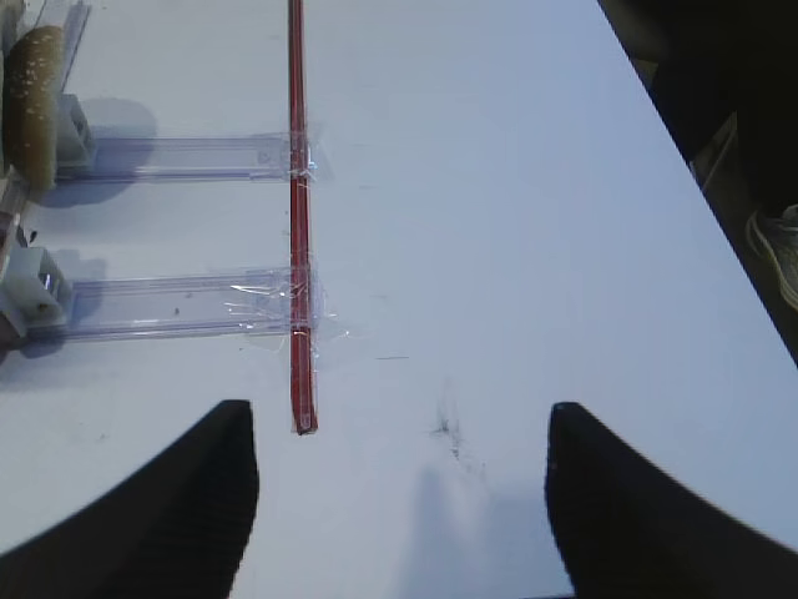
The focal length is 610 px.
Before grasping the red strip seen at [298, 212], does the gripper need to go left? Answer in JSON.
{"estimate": true}
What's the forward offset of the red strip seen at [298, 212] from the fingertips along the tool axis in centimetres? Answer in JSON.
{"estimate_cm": 26.8}
